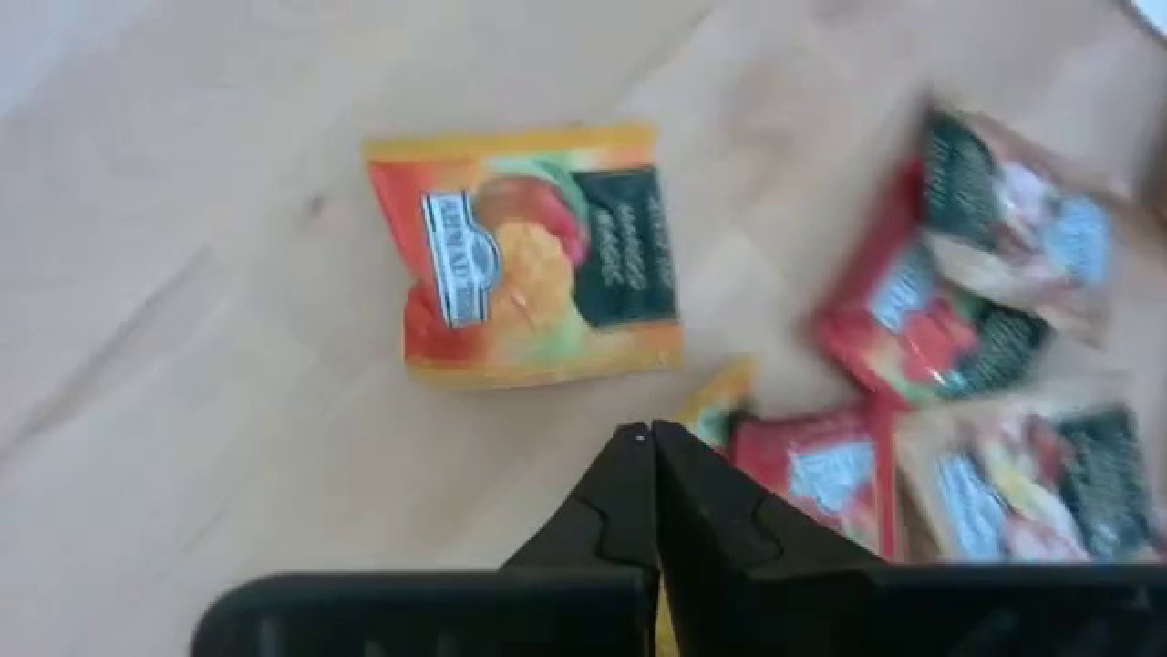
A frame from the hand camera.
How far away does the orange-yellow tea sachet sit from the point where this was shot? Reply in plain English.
It's about 149 mm away.
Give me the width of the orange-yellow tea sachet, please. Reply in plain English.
Around 67 mm across.
